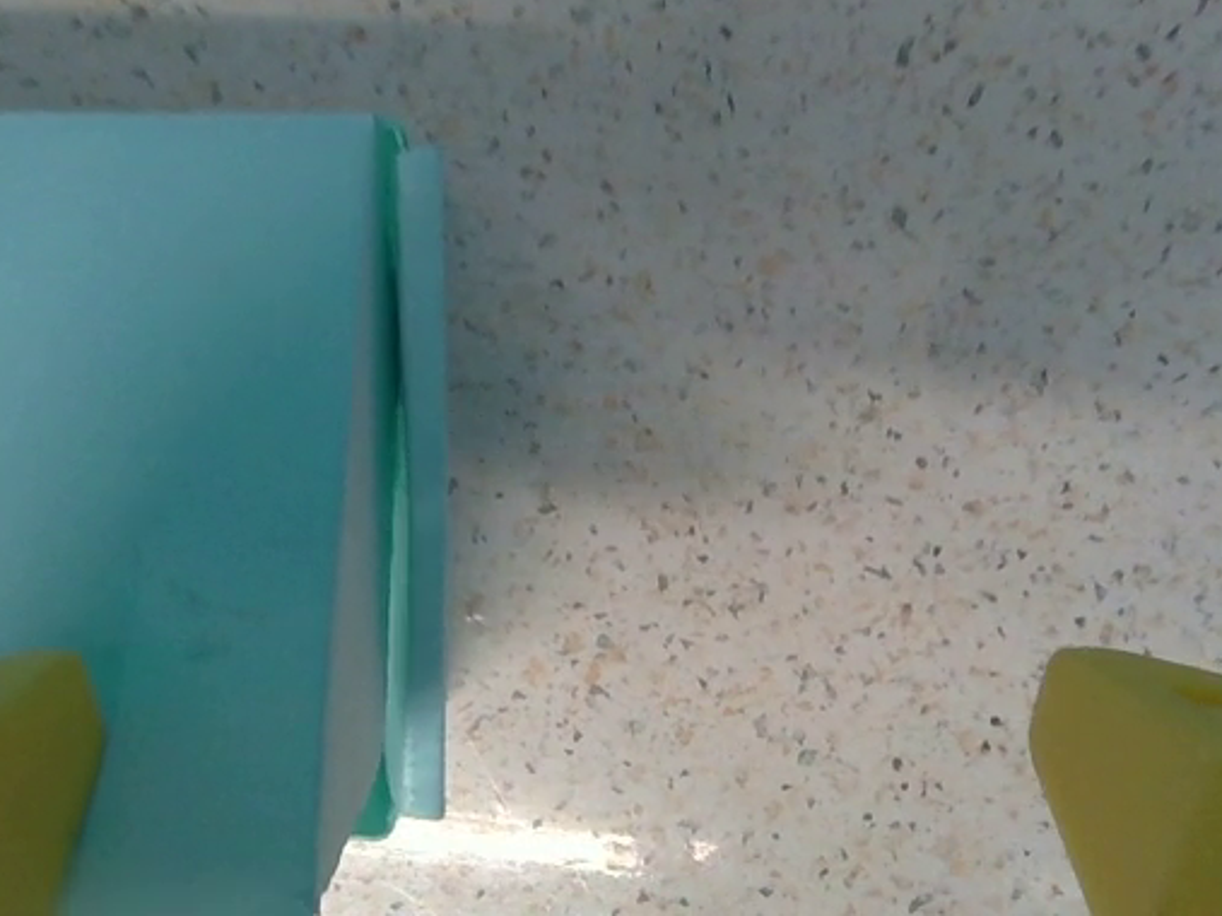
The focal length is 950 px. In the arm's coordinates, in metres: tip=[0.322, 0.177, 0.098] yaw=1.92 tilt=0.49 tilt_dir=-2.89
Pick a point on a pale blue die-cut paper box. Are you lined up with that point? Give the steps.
Pale blue die-cut paper box: at (107, 367)
Where the gripper would land: (537, 544)
Gap right in the image ≈ -0.056 m
Gap up in the image ≈ 0.033 m
Image right, in the arm's axes = (cos(yaw), sin(yaw)) = (cos(1.92), sin(1.92)) = (-0.342, 0.940)
Image up, in the arm's axes = (-sin(yaw), cos(yaw)) = (-0.940, -0.342)
Move = gap right · image right + gap up · image up = -0.056 · (-0.342, 0.940) + 0.033 · (-0.940, -0.342) = (-0.012, -0.064) m
New position = tip + move = (0.322, 0.177) + (-0.012, -0.064) = (0.310, 0.113) m
Length of the move = √((-0.012)² + (-0.064)²) = 0.065 m
Lined up (within 0.02 m)? 0.065 ≥ 0.02, so no
